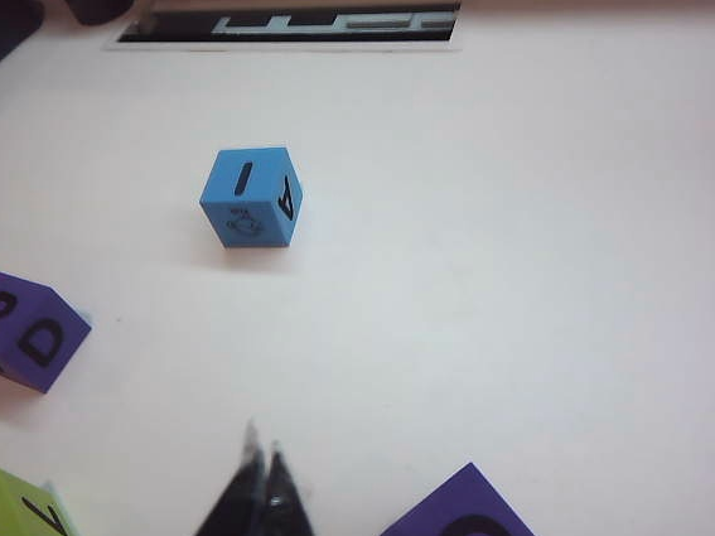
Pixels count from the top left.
Input: Follow the gripper's pointing line: does it get within 5 cm of the blue block seen at (251, 199)? Answer yes or no.
Output: No
Input: So is the purple block seen at (18, 328) left of the fingers, or right of them?
Output: left
Input: How far forward of the tool tip is the purple block seen at (18, 328), along the tool axis in cm?
Output: 19.8
